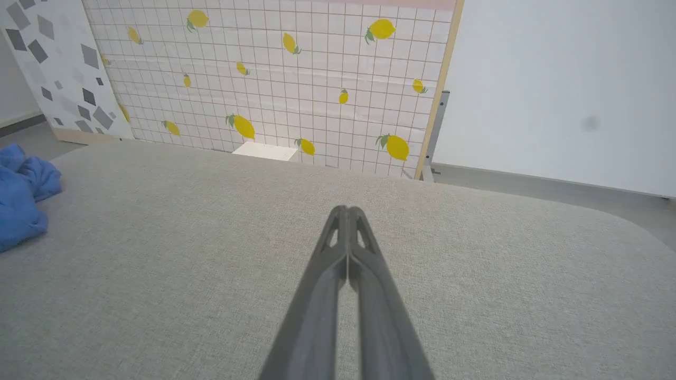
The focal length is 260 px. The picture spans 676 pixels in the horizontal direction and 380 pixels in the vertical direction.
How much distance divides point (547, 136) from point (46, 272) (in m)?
1.213

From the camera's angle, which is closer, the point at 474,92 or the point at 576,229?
the point at 576,229

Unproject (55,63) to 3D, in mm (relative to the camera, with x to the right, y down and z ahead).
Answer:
(-1112, -503, 959)

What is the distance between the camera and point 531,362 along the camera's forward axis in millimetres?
198

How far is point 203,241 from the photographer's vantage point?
0.279 m

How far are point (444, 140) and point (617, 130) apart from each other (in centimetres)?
53.8

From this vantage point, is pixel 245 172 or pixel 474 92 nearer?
pixel 245 172

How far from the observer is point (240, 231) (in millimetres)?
295

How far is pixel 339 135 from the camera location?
33.84 inches

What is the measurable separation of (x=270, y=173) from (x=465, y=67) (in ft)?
2.460

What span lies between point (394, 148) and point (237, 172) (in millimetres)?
560

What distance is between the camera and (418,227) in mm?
318

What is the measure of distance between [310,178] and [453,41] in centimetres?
55.1

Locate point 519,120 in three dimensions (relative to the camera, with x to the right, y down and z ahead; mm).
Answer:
(618, -234, 861)

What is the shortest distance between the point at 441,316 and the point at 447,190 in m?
0.217

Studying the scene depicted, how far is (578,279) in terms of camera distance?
26.7cm

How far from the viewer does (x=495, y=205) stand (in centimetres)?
37.1

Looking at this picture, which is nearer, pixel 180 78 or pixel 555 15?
pixel 555 15

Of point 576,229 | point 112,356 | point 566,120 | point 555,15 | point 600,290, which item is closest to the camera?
point 112,356

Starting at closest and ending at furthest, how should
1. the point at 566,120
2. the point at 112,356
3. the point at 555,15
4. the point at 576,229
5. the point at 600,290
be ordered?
the point at 112,356 < the point at 600,290 < the point at 576,229 < the point at 555,15 < the point at 566,120

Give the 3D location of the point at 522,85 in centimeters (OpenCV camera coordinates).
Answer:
(58.7, -33.2, 80.3)

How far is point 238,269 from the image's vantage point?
25.2 centimetres

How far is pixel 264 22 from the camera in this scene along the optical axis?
28.52 inches
